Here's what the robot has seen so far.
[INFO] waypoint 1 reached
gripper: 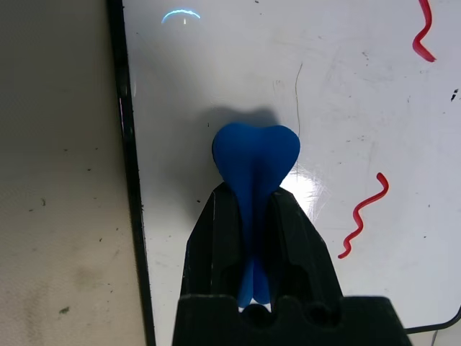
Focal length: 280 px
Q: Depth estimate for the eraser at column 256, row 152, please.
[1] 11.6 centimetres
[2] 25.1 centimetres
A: 1
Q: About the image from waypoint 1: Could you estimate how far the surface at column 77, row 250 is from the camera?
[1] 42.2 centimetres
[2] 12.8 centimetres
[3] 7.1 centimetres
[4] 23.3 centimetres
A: 2
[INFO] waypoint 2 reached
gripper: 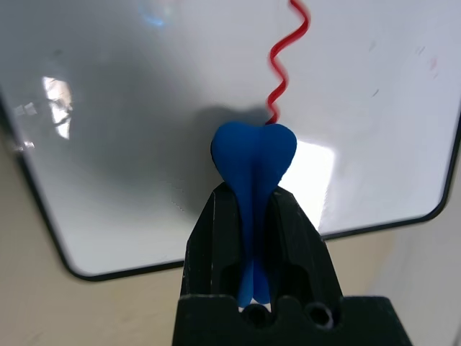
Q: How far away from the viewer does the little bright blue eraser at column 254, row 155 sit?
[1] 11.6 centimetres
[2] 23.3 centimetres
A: 1
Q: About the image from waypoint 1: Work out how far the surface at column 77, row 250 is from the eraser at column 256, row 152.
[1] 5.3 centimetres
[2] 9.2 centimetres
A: 2
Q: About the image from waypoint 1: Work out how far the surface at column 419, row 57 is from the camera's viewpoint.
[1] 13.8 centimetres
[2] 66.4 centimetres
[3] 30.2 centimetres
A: 1
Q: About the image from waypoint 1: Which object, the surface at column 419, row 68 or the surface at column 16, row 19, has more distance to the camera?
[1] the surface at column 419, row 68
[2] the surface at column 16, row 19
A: 1
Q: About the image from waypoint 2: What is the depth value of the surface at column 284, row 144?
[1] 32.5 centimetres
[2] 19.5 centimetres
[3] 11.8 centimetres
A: 3
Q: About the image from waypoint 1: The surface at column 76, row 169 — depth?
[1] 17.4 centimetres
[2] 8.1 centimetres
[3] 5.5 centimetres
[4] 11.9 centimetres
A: 4
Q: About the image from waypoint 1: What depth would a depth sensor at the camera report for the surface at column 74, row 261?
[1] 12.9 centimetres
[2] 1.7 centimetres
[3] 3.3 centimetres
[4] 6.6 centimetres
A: 1
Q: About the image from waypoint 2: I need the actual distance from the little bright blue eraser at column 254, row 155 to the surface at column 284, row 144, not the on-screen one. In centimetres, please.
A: 1.4 centimetres
